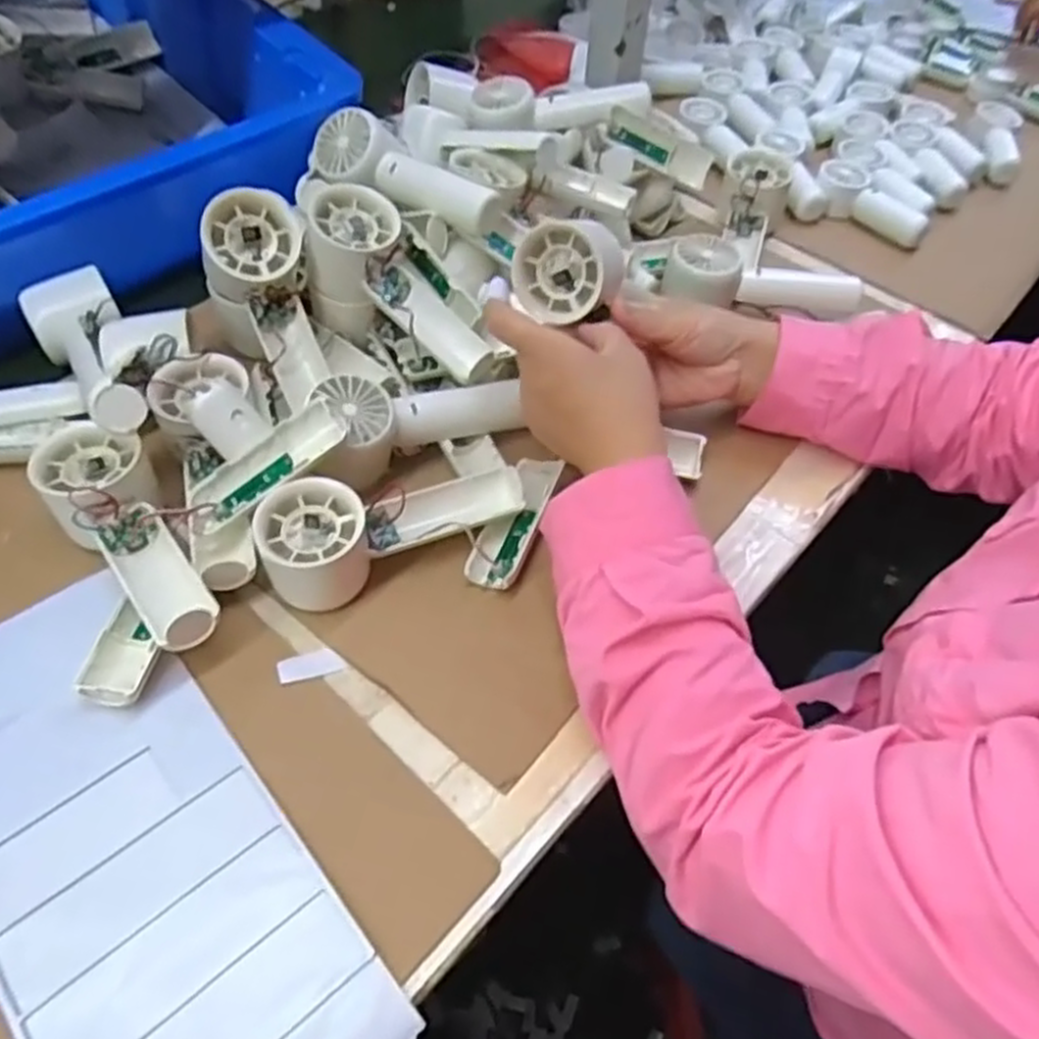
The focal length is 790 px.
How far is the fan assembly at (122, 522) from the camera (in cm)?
43.0
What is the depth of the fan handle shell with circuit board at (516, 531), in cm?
47.6
